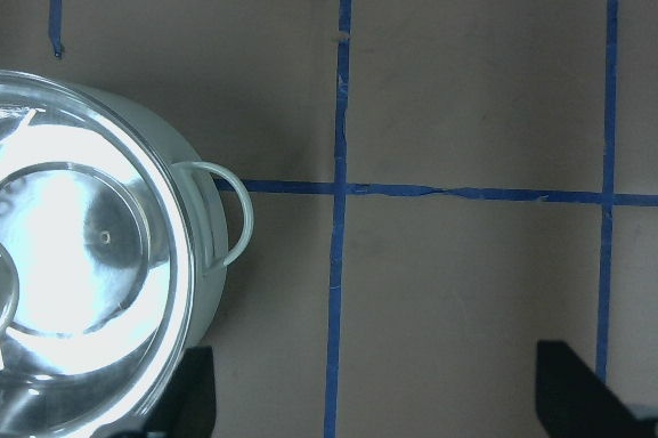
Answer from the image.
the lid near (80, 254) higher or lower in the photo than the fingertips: higher
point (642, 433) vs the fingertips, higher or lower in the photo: lower
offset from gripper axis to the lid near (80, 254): 20 centimetres left, 4 centimetres down
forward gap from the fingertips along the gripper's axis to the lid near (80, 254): 24 centimetres
